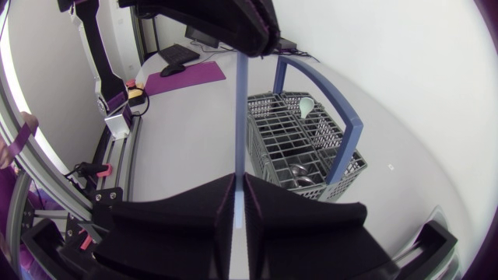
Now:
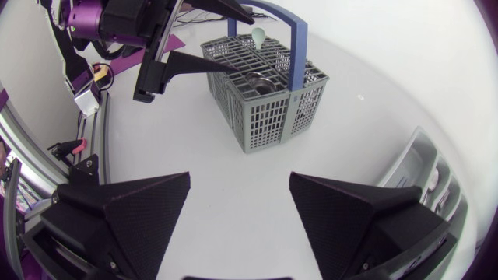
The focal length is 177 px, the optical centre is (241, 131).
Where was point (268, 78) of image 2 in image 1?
[308, 165]
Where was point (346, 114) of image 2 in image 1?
[374, 188]
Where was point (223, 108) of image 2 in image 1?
[257, 171]
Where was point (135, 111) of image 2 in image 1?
[166, 147]
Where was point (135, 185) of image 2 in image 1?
on the gripper
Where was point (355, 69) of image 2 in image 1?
[391, 131]
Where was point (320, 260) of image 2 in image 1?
on the gripper
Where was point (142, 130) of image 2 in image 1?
[171, 171]
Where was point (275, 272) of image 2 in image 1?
out of view
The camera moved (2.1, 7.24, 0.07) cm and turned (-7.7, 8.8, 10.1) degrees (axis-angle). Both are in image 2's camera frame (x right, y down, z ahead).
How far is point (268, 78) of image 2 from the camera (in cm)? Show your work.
Same point in image 1: (308, 165)
Lens distortion: small
Corrected for the turn = (308, 165) rotated by (7.7, -8.8, -10.1) degrees = (280, 131)
Disparity in y = 131 − 78 = 53 px
Pixels from centre = 131 − 131 = 0 px
Depth = (focal length × move down − pixels from centre × move ahead) / disparity = (177 × 7.24 − 0 × 0.07) / 53 = (1281.48 − 0) / 53 = 1281.48 / 53 = 24.2 cm
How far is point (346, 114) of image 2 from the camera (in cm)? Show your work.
Same point in image 1: (374, 188)
Lens distortion: too large to triangulate
Depth ≈ 35.5 cm
